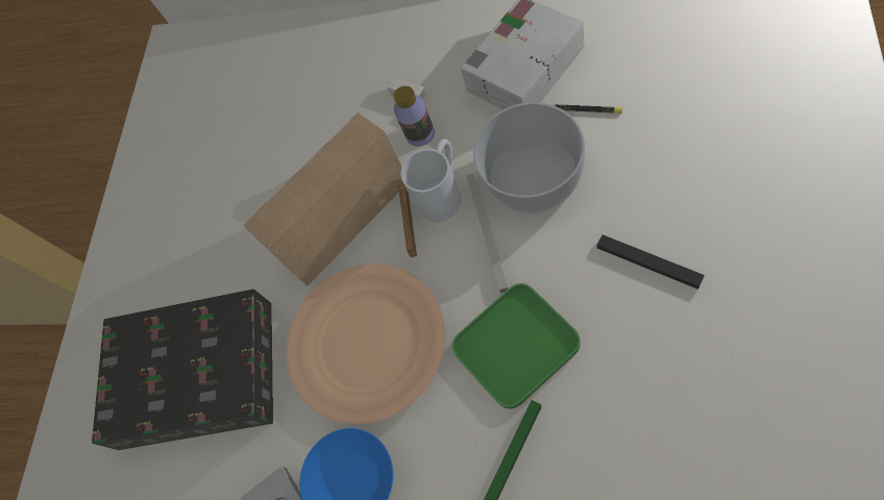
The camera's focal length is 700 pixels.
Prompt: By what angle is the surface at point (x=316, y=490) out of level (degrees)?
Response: 44°

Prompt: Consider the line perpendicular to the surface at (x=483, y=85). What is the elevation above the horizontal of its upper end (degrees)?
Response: 1°

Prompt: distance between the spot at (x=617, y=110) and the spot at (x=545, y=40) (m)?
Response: 0.15 meters

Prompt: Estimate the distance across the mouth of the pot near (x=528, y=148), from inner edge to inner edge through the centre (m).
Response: 0.14 meters

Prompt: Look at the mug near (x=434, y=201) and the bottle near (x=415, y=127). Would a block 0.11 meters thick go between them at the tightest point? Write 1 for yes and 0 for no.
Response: 0

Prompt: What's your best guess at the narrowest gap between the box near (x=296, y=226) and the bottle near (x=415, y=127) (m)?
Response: 0.05 meters

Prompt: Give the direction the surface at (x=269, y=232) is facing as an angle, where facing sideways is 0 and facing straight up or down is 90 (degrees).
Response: 90°

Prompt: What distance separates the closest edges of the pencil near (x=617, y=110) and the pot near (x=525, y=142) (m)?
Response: 0.05 meters

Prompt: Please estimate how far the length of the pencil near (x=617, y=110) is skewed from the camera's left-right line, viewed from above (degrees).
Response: 12°

